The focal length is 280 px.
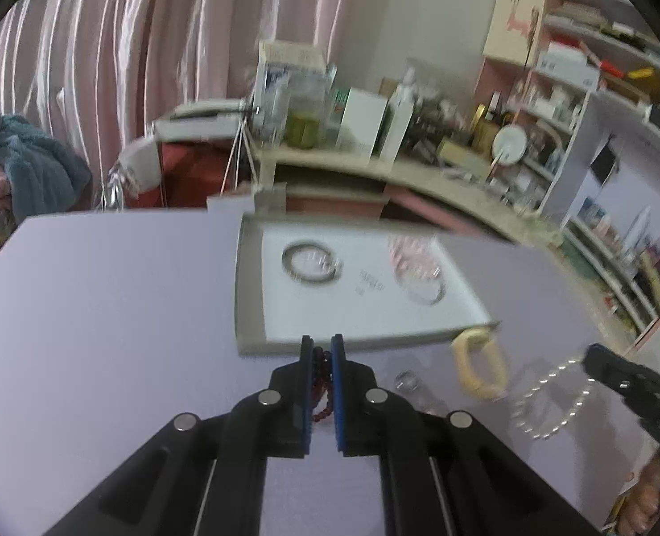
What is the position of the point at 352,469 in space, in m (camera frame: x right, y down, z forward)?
(0.018, 0.150, 0.164)

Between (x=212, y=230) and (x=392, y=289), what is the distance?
0.24 meters

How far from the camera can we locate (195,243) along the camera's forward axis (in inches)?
12.22

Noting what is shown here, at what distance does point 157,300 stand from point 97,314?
0.236 ft

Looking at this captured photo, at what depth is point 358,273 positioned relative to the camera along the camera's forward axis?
33.0 centimetres

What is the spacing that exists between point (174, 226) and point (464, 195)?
75.0 centimetres

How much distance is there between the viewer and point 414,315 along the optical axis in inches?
11.69

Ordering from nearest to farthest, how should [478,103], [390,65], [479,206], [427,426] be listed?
[427,426], [479,206], [390,65], [478,103]

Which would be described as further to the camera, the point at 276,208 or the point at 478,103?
the point at 478,103

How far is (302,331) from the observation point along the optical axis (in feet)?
0.82

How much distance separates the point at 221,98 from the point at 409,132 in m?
0.67

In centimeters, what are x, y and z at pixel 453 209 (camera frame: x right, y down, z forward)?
(36.7, -17.5, 74.5)

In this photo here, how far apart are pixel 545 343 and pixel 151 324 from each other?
1.667 ft

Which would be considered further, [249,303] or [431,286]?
[431,286]

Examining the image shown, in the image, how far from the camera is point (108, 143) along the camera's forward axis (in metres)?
0.67

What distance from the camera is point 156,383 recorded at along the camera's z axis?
0.578 feet

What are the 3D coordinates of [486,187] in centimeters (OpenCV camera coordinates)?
(56.4, -29.2, 84.0)

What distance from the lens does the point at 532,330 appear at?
0.32m

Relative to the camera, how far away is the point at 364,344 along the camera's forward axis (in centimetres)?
23.7

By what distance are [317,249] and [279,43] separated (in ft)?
2.21

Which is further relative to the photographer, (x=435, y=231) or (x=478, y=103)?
(x=478, y=103)

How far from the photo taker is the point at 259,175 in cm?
62.3

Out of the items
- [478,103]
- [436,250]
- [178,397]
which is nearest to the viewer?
[178,397]
